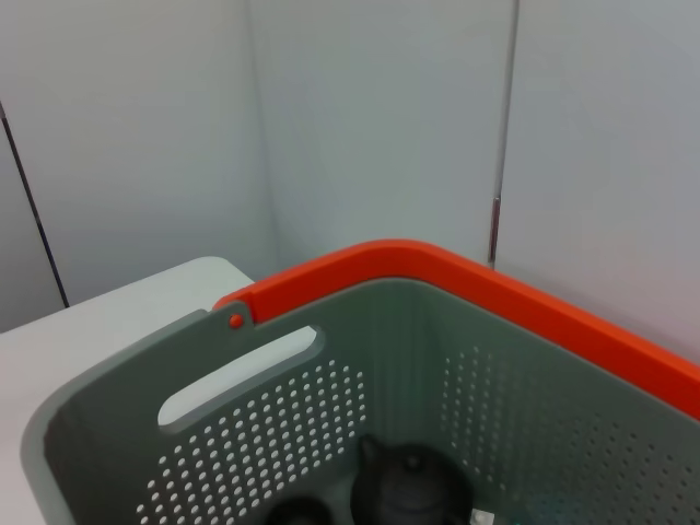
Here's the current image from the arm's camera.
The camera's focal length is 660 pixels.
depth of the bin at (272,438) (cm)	43.2
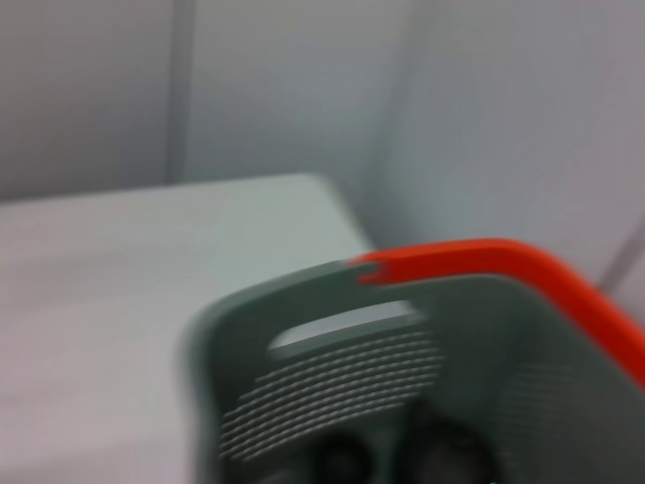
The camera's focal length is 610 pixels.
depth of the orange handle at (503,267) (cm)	41.2
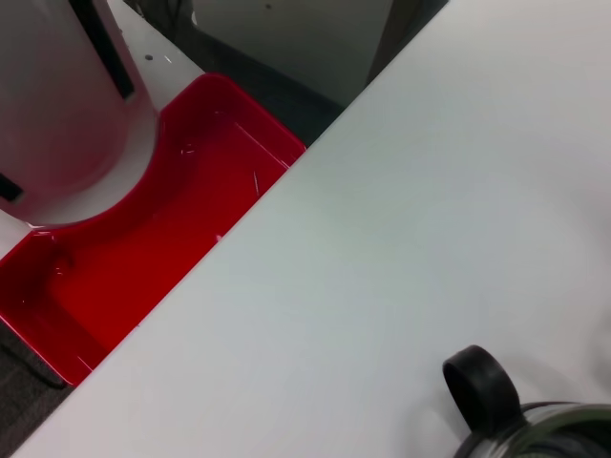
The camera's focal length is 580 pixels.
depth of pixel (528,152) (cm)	22.5
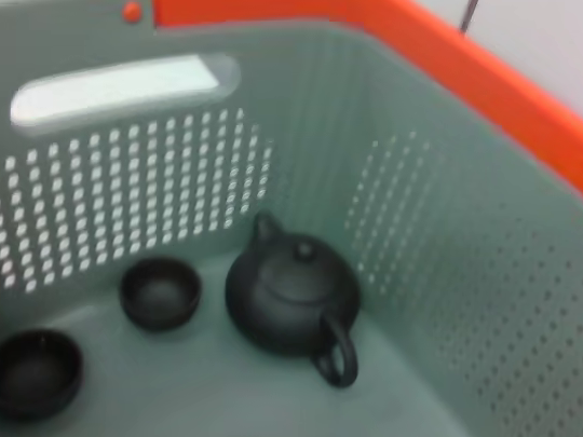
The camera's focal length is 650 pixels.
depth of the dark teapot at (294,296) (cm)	36.9
